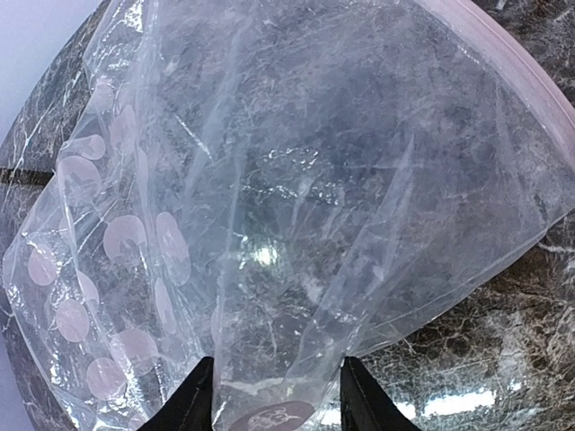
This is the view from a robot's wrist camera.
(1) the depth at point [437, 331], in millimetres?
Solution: 110 millimetres.
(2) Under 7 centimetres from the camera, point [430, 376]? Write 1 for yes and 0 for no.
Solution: 0
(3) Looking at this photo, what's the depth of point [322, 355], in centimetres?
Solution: 13.1 centimetres.
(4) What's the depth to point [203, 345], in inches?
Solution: 6.4 inches.
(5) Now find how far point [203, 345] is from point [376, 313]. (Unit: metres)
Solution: 0.099 metres.
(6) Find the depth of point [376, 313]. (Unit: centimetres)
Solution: 12.2 centimetres.
